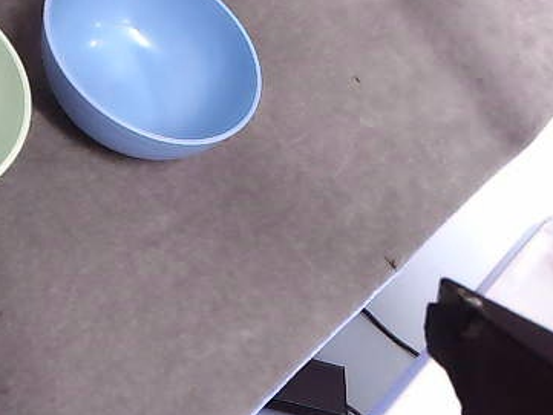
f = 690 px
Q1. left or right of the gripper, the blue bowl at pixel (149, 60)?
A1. left

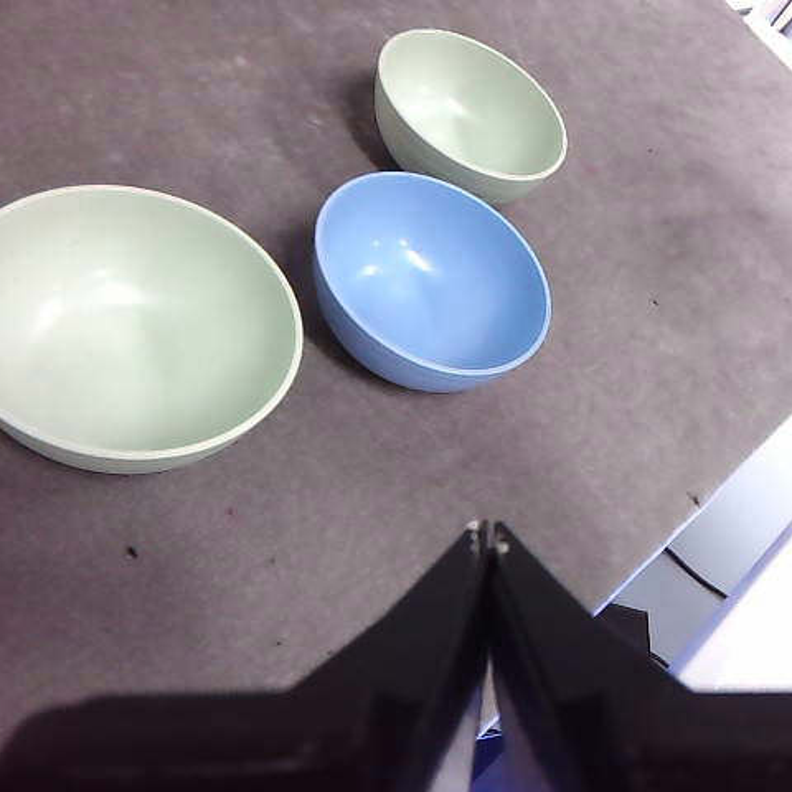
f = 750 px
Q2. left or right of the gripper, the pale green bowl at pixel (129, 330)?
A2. left

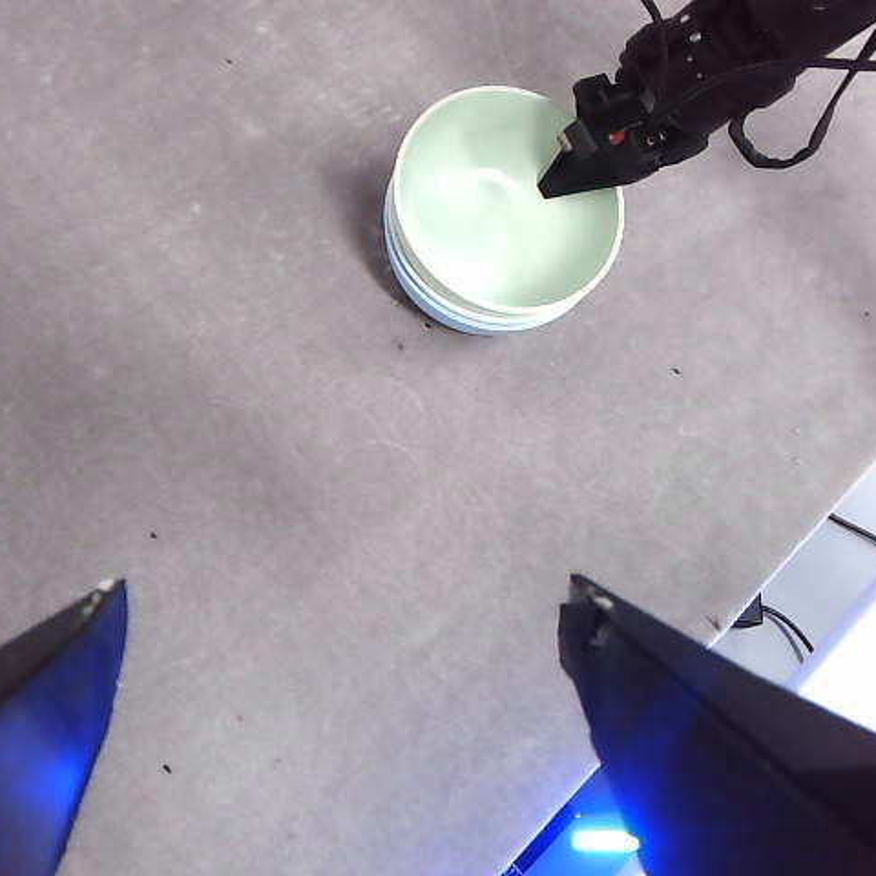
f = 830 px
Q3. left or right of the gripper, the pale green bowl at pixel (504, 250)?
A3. right

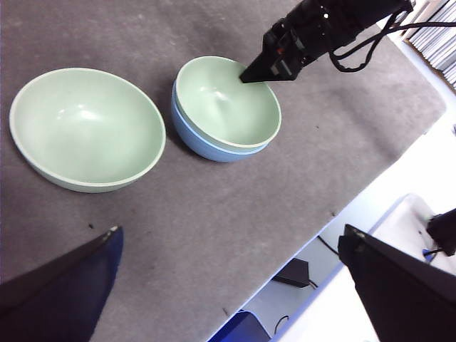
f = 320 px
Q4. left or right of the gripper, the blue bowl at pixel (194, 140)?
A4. left

